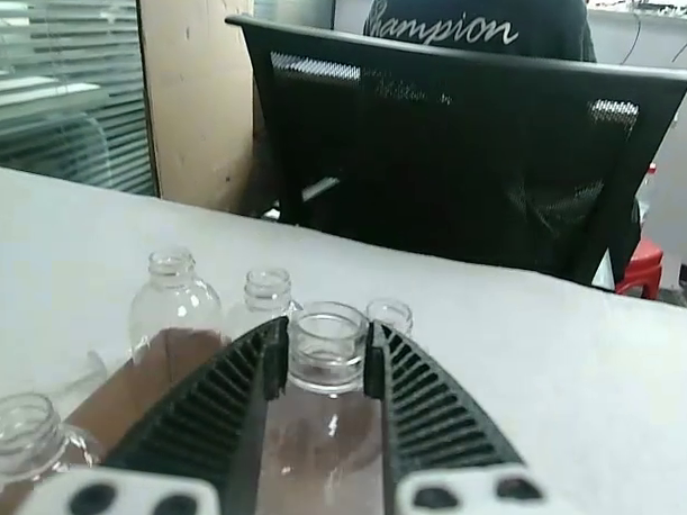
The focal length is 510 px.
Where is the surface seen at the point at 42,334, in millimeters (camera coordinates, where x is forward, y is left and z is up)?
(326, 191, -49)

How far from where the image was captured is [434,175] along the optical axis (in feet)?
1.858

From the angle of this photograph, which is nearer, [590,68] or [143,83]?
[590,68]

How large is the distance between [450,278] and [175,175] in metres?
0.870

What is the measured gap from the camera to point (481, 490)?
2.95 inches

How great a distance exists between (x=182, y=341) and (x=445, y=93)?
0.371 metres

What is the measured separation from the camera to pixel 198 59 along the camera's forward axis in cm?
112.1

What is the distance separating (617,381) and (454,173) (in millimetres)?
290

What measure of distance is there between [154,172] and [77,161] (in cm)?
17.0

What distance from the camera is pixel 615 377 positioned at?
33.2 centimetres

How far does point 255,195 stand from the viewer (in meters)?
1.500

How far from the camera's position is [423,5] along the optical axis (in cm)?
68.8

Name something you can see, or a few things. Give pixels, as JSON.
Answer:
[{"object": "bottle", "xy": [326, 351]}]

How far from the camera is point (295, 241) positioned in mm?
461

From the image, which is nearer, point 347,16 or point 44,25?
point 44,25

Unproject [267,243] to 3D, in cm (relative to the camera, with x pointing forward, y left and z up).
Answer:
(45.4, 6.8, 1.3)

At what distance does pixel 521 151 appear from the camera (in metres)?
0.509

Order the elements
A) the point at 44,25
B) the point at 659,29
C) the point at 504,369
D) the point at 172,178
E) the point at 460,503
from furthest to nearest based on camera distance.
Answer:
the point at 659,29 > the point at 172,178 > the point at 44,25 > the point at 504,369 > the point at 460,503
